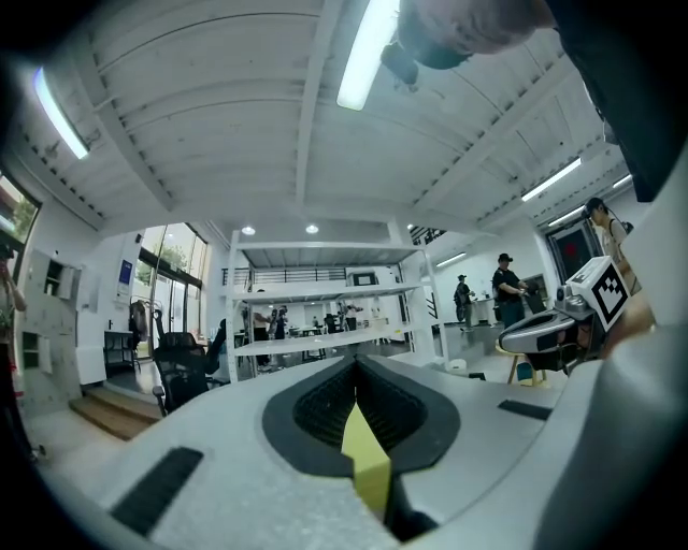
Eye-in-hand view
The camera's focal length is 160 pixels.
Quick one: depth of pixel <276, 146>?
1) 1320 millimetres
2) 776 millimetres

1

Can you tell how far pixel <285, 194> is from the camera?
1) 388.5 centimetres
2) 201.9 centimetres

2

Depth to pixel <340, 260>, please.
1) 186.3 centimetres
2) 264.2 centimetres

1

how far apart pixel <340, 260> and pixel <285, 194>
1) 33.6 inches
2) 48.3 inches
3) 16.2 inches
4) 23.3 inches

2

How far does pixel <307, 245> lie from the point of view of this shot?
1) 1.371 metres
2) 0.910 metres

1

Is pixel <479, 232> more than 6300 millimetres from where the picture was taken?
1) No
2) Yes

1

